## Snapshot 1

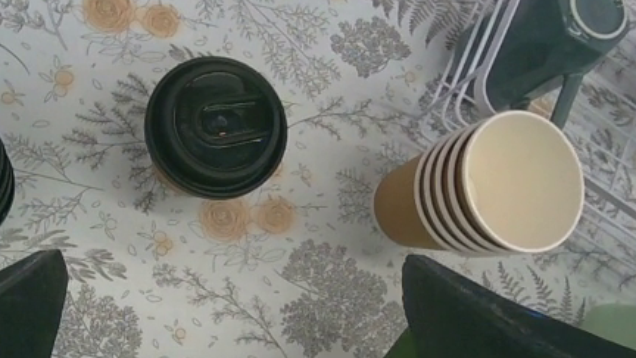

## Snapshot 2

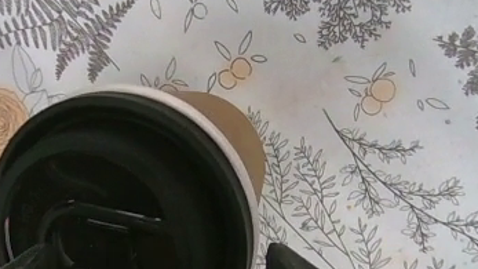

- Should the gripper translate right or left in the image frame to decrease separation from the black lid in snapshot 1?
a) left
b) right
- a) left
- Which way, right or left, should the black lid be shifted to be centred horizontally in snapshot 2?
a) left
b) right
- b) right
